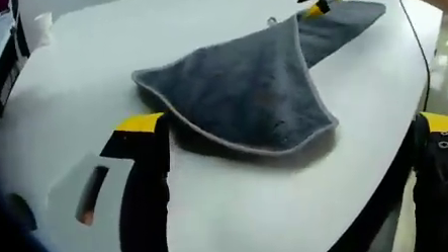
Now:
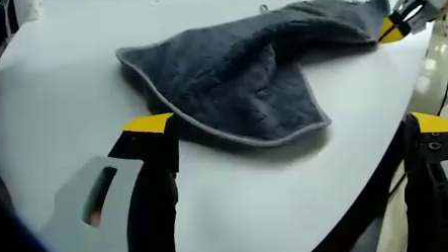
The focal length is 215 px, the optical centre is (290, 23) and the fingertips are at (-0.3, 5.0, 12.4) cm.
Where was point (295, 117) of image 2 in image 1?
[305, 124]
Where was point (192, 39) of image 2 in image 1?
[204, 58]
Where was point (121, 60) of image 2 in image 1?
[137, 82]
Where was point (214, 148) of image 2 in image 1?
[230, 160]
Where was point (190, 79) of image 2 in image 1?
[204, 95]
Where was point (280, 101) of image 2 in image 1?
[290, 110]
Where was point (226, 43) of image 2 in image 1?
[236, 58]
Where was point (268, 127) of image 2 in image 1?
[279, 136]
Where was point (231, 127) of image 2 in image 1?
[245, 138]
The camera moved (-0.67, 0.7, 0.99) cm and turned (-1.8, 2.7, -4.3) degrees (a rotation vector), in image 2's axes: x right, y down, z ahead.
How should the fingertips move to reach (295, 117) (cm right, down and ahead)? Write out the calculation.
Same point in image 1: (305, 124)
Lens distortion: small
Corrected for the turn = (305, 124) rotated by (1.8, -2.7, 4.3) degrees = (287, 116)
Disparity in x = 287 - 295 = -8 px, too small to triangulate
Depth ≈ 20.2 cm
Right of the camera ≈ 0.6 cm
Down from the camera ≈ 9.5 cm
Offset = (right, down, depth) - fingertips = (0.6, 9.5, 20.2) - (-0.3, 5.0, 12.4) = (0.9, 4.5, 7.8) cm
If I closed now, would that point be between the fingertips? no
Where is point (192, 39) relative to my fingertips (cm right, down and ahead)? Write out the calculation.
Same point in image 1: (204, 58)
Lens distortion: small
Corrected for the turn = (204, 58) rotated by (1.8, -2.7, 4.3) degrees = (190, 45)
Disparity in y = 45 - 39 = 6 px, too small to triangulate
Depth ≈ 32.5 cm
Right of the camera ≈ -15.9 cm
Down from the camera ≈ 2.7 cm
Offset = (right, down, depth) - fingertips = (-15.9, 2.7, 32.5) - (-0.3, 5.0, 12.4) = (-15.6, -2.3, 20.1) cm
If I closed now, would that point be between the fingertips? no
